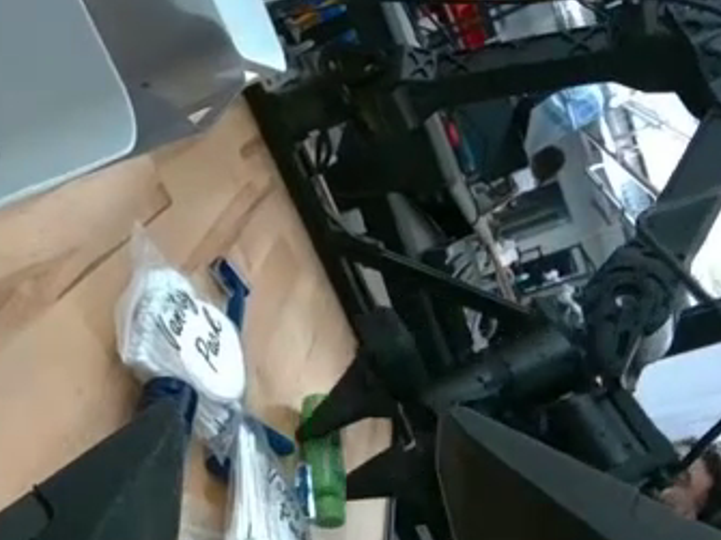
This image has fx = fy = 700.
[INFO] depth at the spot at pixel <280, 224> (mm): 620
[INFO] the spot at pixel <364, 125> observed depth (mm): 718
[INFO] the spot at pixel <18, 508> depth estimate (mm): 65
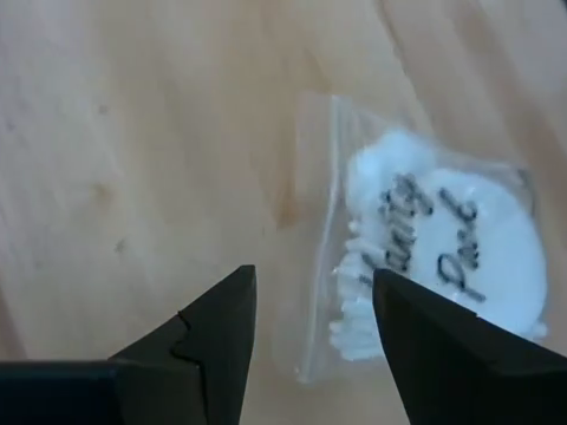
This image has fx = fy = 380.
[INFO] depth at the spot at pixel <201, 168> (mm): 155
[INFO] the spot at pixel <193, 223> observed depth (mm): 148
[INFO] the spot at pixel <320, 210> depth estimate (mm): 166
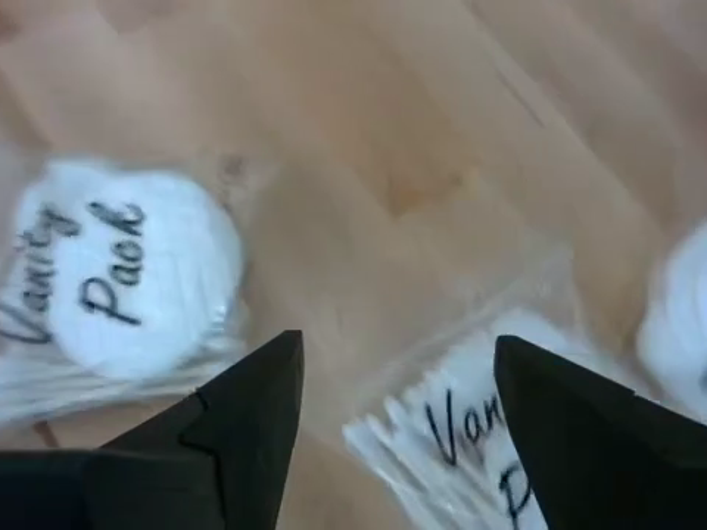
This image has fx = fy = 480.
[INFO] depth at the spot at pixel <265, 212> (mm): 188
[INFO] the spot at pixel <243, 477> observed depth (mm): 68
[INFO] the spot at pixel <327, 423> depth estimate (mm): 169
